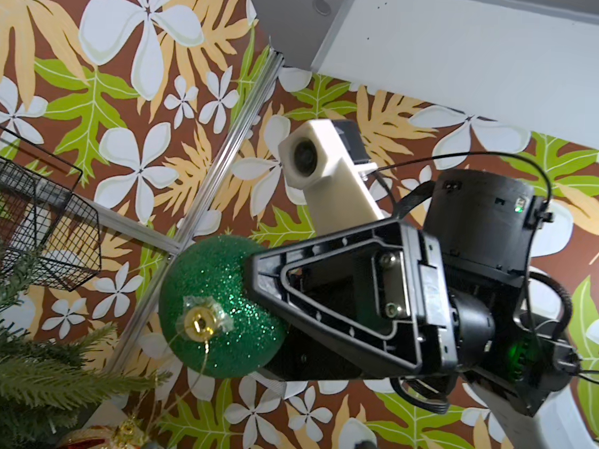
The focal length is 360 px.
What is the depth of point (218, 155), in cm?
95.9
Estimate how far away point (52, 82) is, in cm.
55.4
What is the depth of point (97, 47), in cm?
58.8
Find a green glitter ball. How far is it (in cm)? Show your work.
Pixel: (209, 293)
Edge pixels: (199, 242), (239, 376)
Size in pixels = √((239 − 199)² + (376 − 242)²) = 140 px
Physical size ≈ 5.2 cm
Distance = focal length × physical size ÷ size in pixels = 360 × 5.2 ÷ 140 = 13.4 cm
